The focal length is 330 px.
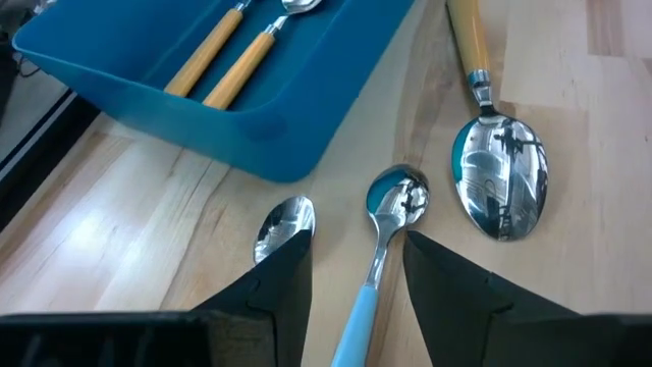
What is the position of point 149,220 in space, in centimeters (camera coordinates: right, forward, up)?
(-10.3, 18.8, -2.0)

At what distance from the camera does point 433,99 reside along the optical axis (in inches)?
7.70

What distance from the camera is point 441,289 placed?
0.077 metres

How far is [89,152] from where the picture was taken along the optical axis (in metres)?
0.227

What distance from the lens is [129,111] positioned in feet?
0.616

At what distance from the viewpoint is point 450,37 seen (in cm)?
22.0

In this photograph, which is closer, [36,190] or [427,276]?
[427,276]

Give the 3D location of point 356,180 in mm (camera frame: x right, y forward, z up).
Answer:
(14, 177, 3)

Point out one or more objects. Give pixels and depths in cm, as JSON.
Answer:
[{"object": "orange-handled spoon", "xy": [500, 174], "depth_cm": 15.6}, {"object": "blue-handled spoon", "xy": [359, 305], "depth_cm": 13.9}]

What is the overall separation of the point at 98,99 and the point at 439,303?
8.47 inches

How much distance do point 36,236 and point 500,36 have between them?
0.316m

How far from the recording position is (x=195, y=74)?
9.31 inches

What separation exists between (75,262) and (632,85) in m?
0.321

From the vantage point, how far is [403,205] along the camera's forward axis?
159mm

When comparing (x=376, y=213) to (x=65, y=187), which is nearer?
(x=376, y=213)

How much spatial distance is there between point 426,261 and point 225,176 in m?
0.142

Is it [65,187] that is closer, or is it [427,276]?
[427,276]

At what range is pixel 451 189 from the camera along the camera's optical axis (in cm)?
16.5
